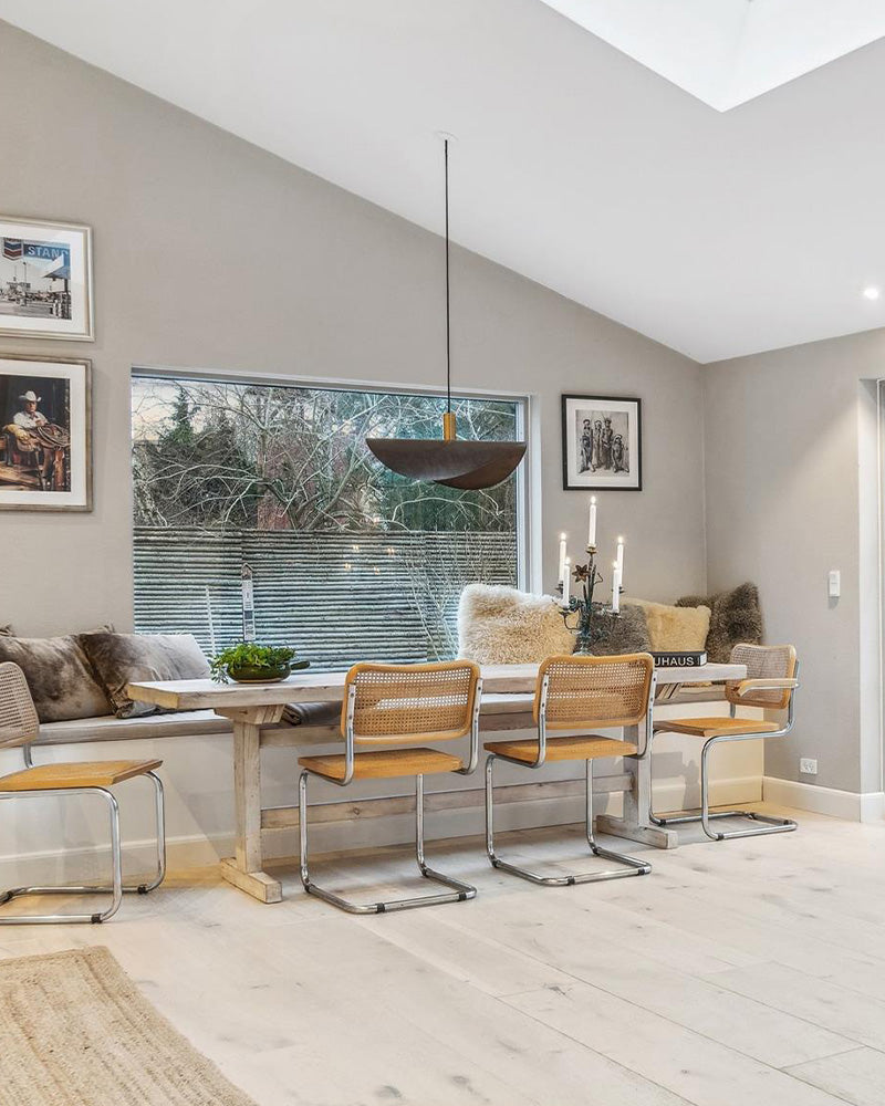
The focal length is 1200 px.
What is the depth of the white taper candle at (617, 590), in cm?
465.6
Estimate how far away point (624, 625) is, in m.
5.86
